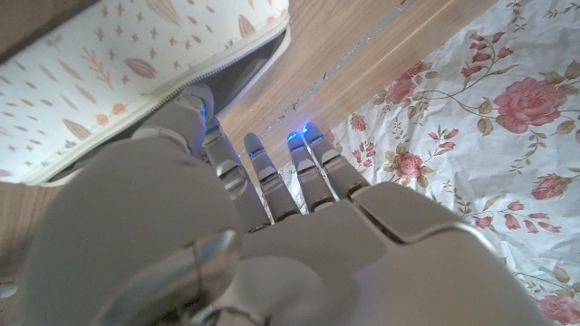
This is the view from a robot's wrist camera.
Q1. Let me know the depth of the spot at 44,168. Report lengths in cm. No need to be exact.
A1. About 12 cm

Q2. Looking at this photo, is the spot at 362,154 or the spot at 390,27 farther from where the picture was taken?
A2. The spot at 362,154

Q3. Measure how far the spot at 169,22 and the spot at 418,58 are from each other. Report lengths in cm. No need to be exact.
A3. About 47 cm

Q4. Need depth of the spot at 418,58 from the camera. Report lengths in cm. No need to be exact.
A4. About 41 cm

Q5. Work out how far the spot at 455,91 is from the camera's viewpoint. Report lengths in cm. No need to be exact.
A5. About 39 cm

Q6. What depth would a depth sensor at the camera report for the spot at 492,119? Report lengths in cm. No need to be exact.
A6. About 36 cm

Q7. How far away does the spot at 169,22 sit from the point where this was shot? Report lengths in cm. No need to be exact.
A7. About 10 cm

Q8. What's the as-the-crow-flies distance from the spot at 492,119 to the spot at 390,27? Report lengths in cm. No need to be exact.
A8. About 27 cm

